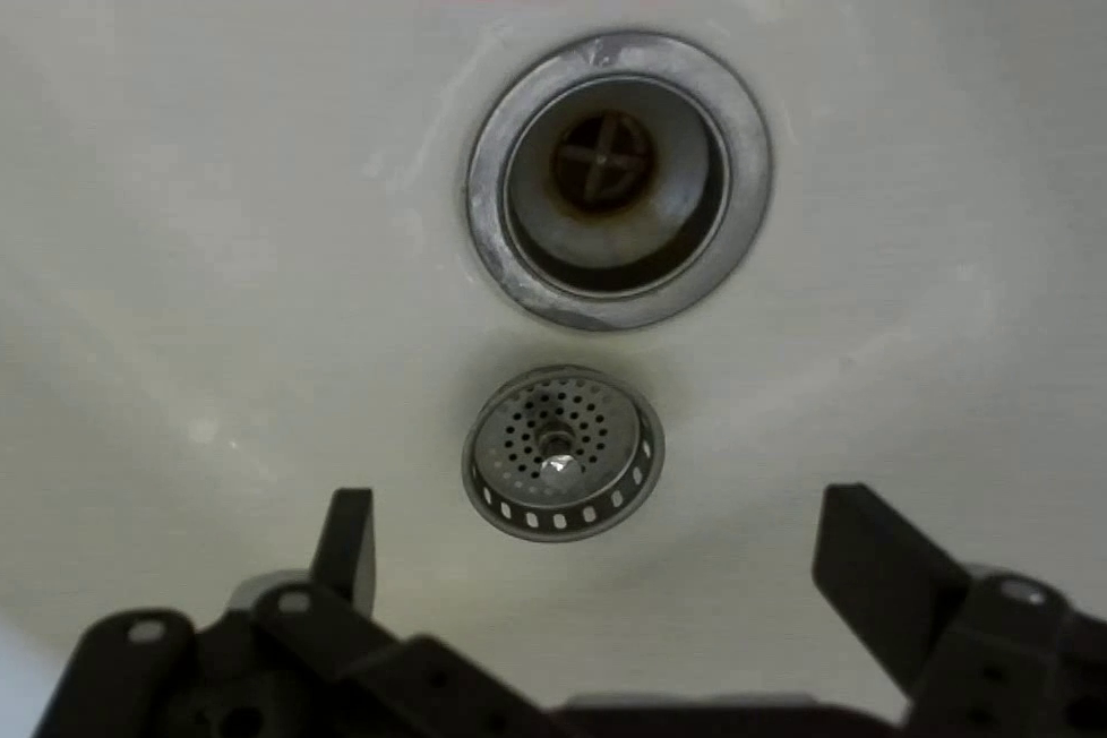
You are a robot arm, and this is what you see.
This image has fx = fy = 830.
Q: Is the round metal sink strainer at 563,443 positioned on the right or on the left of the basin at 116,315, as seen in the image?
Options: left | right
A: right
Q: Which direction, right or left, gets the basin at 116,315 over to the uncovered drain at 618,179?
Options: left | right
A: right
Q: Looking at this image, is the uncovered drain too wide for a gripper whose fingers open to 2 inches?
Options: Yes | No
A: Yes
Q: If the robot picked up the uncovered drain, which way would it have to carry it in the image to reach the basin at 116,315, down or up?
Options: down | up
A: down
